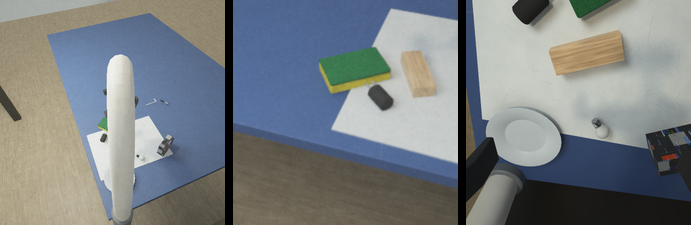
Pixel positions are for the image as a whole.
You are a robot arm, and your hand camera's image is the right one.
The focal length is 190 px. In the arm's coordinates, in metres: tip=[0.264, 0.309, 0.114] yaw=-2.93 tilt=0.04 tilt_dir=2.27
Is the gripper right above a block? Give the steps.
Block: at (587, 53)
Going straight down, the gripper lands at: (587, 60)
Offset right in the image ≈ 0.000 m
Offset up in the image ≈ 0.010 m
Image right, in the arm's axes = (cos(yaw), sin(yaw)) = (cos(-2.93), sin(-2.93)) = (-0.978, -0.210)
Image up, in the arm's axes = (-sin(yaw), cos(yaw)) = (0.210, -0.978)
Move = offset right * image right + offset up * image up = 0.000 * (-0.978, -0.210) + 0.010 * (0.210, -0.978) = (0.002, -0.010) m
New position = tip + move = (0.264, 0.309) + (0.002, -0.010) = (0.266, 0.299) m
Length of the move = sqrt(0.002^2 + (-0.010)^2) = 0.010 m
Lined up (within 0.02 m)? 0.010 < 0.02, so yes
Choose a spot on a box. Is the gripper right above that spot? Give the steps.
Box: at (672, 145)
Going straight down, the gripper lands at: (587, 60)
Offset right in the image ≈ 0.148 m
Offset up in the image ≈ -0.136 m
Image right, in the arm's axes = (cos(yaw), sin(yaw)) = (cos(-2.93), sin(-2.93)) = (-0.978, -0.210)
Image up, in the arm's axes = (-sin(yaw), cos(yaw)) = (0.210, -0.978)
Move = offset right * image right + offset up * image up = 0.148 * (-0.978, -0.210) + (-0.136) * (0.210, -0.978) = (-0.173, 0.102) m
New position = tip + move = (0.264, 0.309) + (-0.173, 0.102) = (0.091, 0.411) m
Length of the move = sqrt((-0.173)^2 + 0.102^2) = 0.201 m
Lined up (within 0.02 m)? 0.201 >= 0.02, so no
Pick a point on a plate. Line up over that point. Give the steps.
Plate: at (524, 137)
Going straight down, the gripper lands at: (587, 60)
Offset right in the image ≈ -0.119 m
Offset up in the image ≈ -0.161 m
Image right, in the arm's axes = (cos(yaw), sin(yaw)) = (cos(-2.93), sin(-2.93)) = (-0.978, -0.210)
Image up, in the arm's axes = (-sin(yaw), cos(yaw)) = (0.210, -0.978)
Move = offset right * image right + offset up * image up = -0.119 * (-0.978, -0.210) + (-0.161) * (0.210, -0.978) = (0.083, 0.182) m
New position = tip + move = (0.264, 0.309) + (0.083, 0.182) = (0.347, 0.491) m
Length of the move = sqrt(0.083^2 + 0.182^2) = 0.200 m
Already lined up (within 0.02 m)? 0.200 >= 0.02, so no
